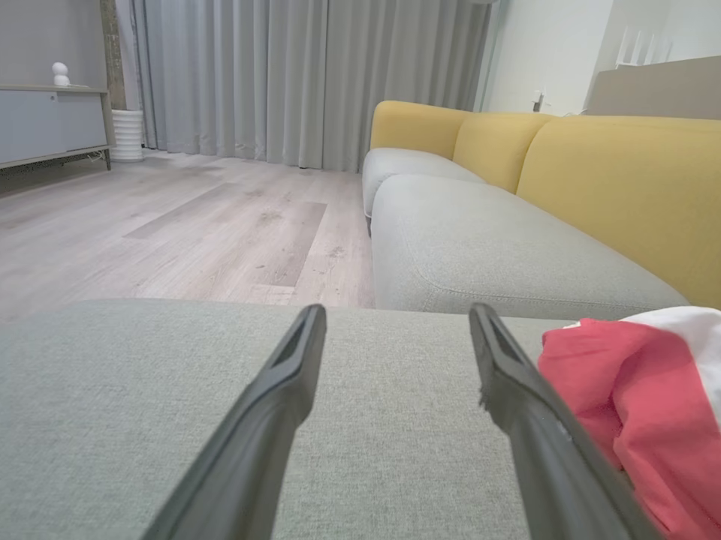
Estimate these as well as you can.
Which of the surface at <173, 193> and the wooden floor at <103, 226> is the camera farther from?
surface at <173, 193>
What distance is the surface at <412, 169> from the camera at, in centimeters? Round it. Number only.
173
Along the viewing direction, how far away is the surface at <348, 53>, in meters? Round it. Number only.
3.28
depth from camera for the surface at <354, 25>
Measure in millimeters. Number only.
3196
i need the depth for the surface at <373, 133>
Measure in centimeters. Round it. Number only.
280
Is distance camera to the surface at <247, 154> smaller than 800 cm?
yep
